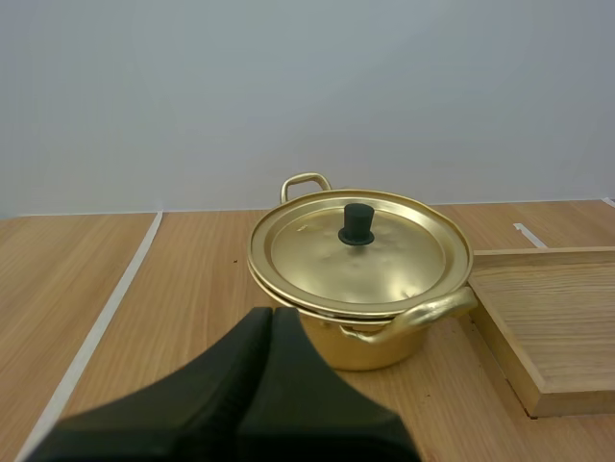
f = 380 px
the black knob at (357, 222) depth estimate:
11 inches
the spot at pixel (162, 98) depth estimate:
16 inches
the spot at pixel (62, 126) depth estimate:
16 inches
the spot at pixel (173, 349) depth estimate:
11 inches
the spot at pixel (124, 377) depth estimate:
11 inches
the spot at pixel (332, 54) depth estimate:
16 inches
